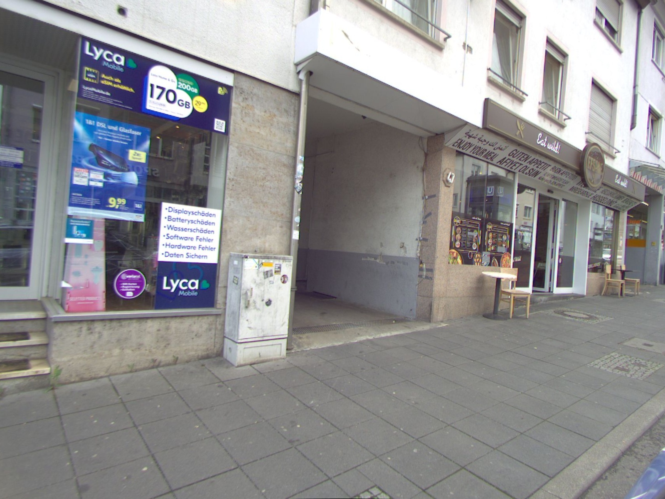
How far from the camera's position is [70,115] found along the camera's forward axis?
12.0 ft

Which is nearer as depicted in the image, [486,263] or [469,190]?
[486,263]

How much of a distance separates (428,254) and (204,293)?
150 inches

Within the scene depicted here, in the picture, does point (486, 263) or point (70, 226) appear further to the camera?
point (486, 263)

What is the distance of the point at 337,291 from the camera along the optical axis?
8.51 meters

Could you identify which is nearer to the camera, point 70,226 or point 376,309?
point 70,226

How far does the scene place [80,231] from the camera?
3598 mm

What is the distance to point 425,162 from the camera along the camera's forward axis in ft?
22.4

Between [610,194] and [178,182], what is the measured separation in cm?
1078

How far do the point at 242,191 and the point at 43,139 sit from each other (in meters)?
1.96

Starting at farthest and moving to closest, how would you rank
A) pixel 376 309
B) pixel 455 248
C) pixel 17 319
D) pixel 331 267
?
pixel 331 267 > pixel 376 309 > pixel 455 248 > pixel 17 319

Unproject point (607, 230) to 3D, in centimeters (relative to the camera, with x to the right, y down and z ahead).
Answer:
(787, -51, 1157)

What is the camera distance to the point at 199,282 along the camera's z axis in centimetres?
425

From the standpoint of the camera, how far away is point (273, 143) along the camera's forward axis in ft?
15.3

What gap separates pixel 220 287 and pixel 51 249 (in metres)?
1.75

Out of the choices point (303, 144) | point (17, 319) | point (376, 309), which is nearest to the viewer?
point (17, 319)

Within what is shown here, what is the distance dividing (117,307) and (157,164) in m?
4.60

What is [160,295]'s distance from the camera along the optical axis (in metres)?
4.03

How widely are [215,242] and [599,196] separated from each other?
1055 centimetres

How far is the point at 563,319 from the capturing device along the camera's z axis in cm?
723

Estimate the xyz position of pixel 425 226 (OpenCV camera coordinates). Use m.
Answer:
(1.55, -0.37, 6.81)

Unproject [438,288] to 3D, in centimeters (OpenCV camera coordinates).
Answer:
(171, 61, 663)

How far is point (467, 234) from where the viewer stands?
7.11m
